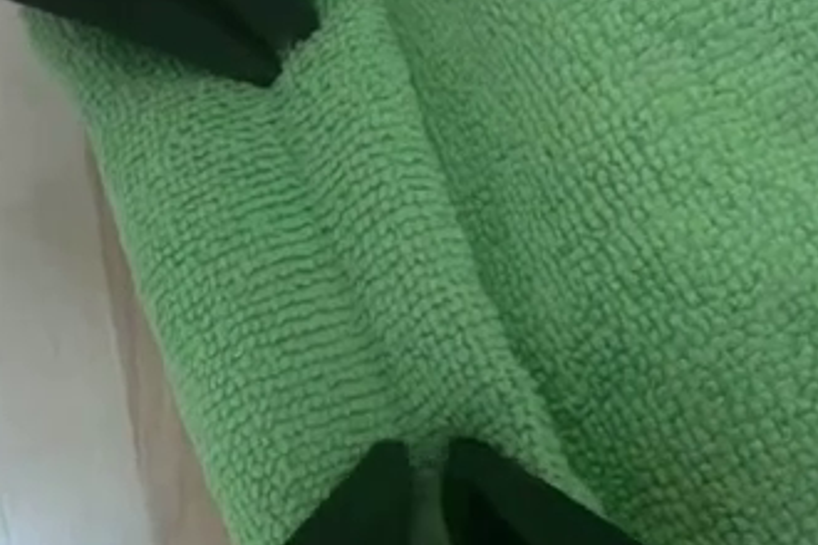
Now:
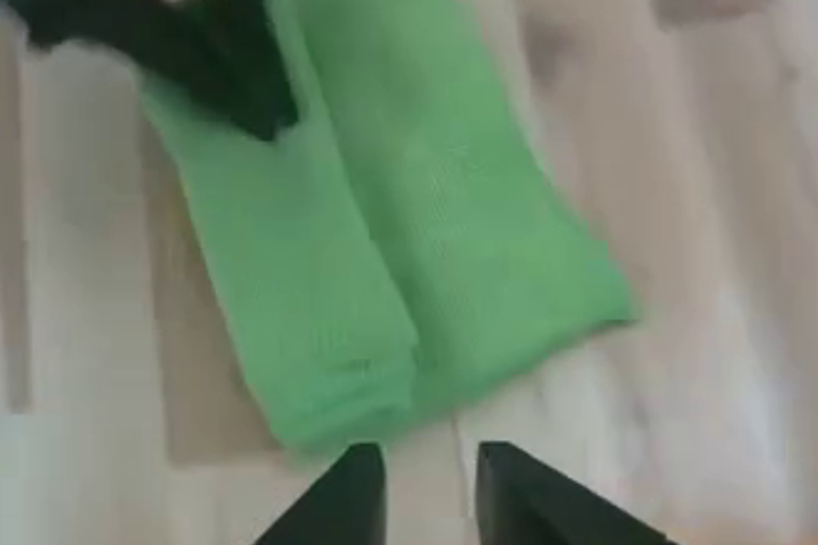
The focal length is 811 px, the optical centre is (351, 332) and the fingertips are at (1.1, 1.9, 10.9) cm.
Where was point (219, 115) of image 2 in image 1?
[161, 58]
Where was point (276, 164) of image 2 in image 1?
[270, 116]
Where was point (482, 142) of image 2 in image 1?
out of view
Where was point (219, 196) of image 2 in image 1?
[166, 202]
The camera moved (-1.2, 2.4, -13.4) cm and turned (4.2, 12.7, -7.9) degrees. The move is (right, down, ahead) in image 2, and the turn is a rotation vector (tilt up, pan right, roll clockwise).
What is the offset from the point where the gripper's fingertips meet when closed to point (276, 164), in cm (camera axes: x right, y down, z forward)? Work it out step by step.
Same point in image 1: (270, 116)
Lens distortion: small
Without the rotation = (270, 116) rotated by (-4.2, -12.7, 7.9) degrees = (113, 149)
Parallax in x = 113 - 276 = -163 px
Pixels from centre = 113 - 351 = -238 px
Depth = (focal length × move right - pixels from centre × move ahead) / parallax = (811 × (-1.2) - (-238) × (-13.4)) / (-163) = (-973.2 - 3189.2) / (-163) = -4162.4 / (-163) = 25.5 cm
Right of the camera = (x - centre x) × depth / focal length = (276 - 351) × 25.5 / 811 = -2.4 cm
Down from the camera = (y - centre y) × depth / focal length = (164 - 332) × 25.5 / 811 = -5.3 cm
From the fingertips = (right, down, depth) - fingertips = (-2.4, -5.3, 25.5) - (1.1, 1.9, 10.9) = (-3.5, -7.2, 14.6) cm
Would the fingertips close on that exact spot? no
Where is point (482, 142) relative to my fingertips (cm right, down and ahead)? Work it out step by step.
Same point in image 1: out of view, so can't triangulate
Depth ≈ 25.1 cm
Right of the camera = (x - centre x) × depth / focal length = (482 - 351) × 25.1 / 811 = 4.1 cm
Down from the camera = (y - centre y) × depth / focal length = (142 - 332) × 25.1 / 811 = -5.9 cm
From the fingertips = (right, down, depth) - fingertips = (4.1, -5.9, 25.1) - (1.1, 1.9, 10.9) = (3.0, -7.8, 14.2) cm
Would the fingertips close on that exact spot? no
